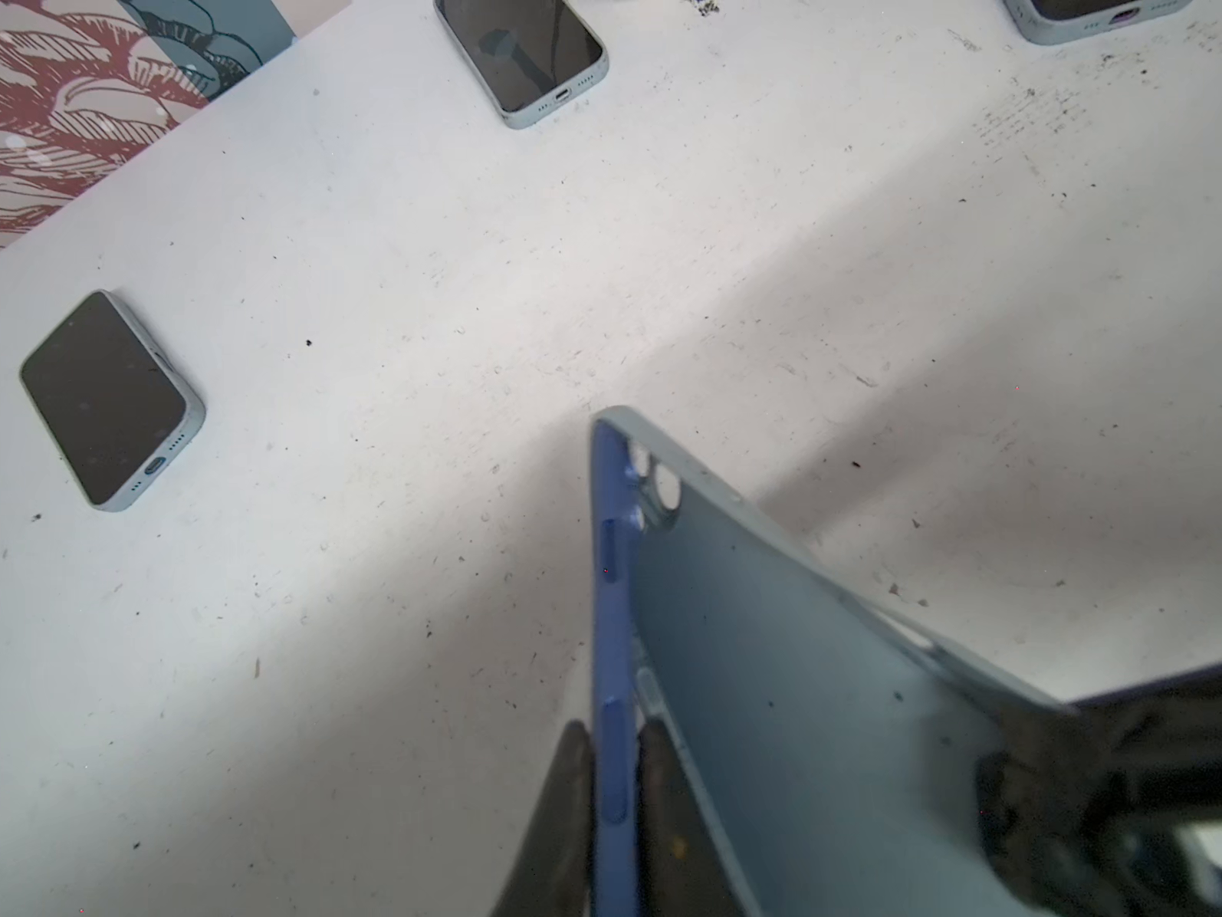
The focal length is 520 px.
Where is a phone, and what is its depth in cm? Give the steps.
Pixel: (120, 410)
Edge pixels: (55, 442), (165, 356)
Span in the image = sqrt((165 - 55)**2 + (442 - 356)**2) = 140 px
Physical span ~ 7.8 cm
Depth = focal length * physical span / span in the image = 520 * 7.8 / 140 = 29.0 cm
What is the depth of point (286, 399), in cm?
28.8
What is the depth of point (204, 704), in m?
0.237
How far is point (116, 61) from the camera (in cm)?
38.2
